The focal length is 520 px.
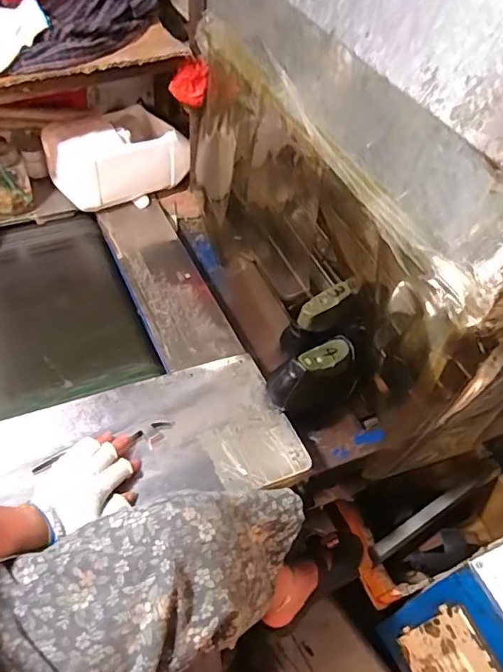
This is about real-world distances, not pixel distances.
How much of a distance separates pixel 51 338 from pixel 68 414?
172 mm

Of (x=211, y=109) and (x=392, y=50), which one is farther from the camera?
(x=211, y=109)

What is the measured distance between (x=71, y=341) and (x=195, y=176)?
485 mm

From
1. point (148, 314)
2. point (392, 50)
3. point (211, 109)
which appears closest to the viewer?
point (392, 50)

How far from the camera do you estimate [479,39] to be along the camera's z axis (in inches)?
19.45

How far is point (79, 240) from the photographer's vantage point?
1.048 meters

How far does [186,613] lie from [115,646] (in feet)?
0.241

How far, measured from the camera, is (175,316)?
0.899 m

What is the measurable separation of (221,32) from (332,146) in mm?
352

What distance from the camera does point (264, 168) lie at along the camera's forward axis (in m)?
1.162

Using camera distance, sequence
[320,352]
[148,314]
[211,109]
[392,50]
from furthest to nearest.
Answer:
[211,109] > [148,314] > [320,352] > [392,50]

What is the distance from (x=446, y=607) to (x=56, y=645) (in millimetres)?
673

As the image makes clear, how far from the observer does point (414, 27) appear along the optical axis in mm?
545

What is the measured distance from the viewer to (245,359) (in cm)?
84.5

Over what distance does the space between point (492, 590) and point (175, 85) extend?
0.965 m

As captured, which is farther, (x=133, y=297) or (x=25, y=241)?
(x=25, y=241)

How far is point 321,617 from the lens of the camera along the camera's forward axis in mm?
1138

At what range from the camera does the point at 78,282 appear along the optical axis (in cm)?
95.4

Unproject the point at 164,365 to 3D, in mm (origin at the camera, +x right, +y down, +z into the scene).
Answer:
(-142, 52, 829)

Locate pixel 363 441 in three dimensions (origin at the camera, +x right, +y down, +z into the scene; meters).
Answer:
(0.177, 0.176, 0.846)

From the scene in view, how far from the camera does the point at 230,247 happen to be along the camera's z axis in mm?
1099

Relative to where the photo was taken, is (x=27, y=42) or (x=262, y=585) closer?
(x=262, y=585)

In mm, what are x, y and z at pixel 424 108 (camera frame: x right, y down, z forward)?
(163, -213, 538)
